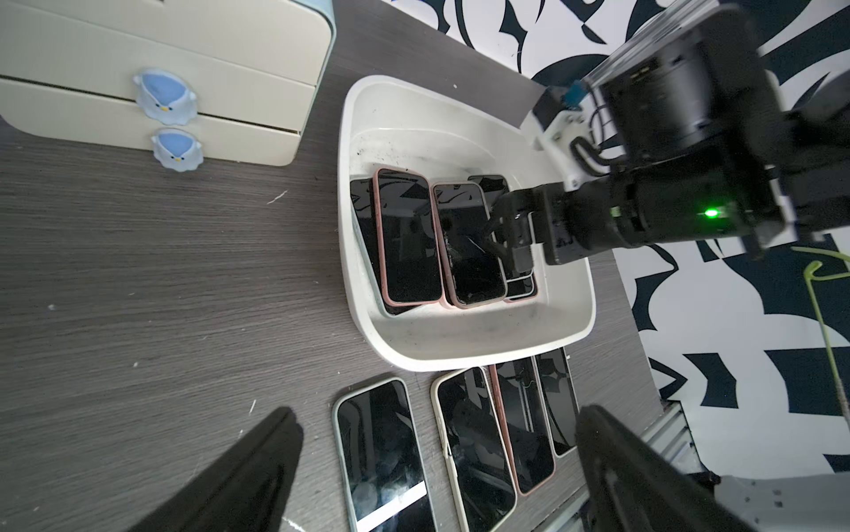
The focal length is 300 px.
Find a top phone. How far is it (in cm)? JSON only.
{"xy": [411, 281], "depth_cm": 32.3}
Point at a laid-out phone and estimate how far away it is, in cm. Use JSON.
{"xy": [388, 501], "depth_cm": 26.3}
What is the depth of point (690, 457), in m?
0.59
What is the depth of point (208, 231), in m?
0.25
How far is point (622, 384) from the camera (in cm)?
53.4
